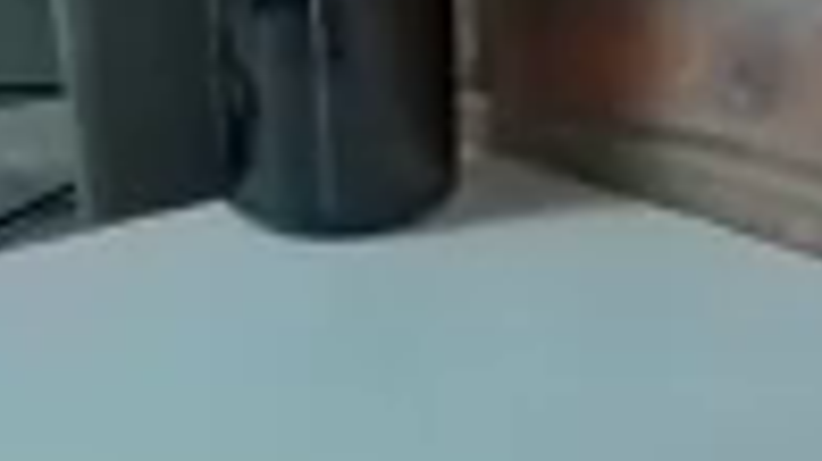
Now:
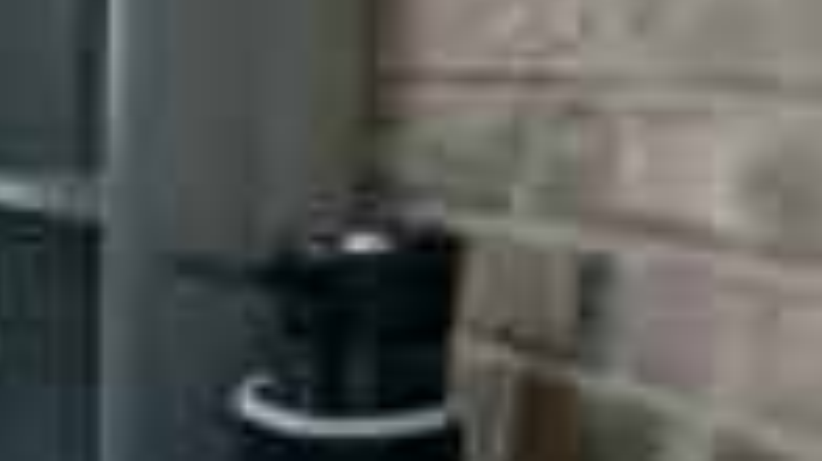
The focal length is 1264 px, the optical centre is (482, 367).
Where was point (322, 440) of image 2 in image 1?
out of view
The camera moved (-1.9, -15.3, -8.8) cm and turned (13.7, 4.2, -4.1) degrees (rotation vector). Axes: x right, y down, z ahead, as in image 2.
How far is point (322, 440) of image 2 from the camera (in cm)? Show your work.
Same point in image 1: out of view, so can't triangulate
Depth by eye ≈ 45.4 cm
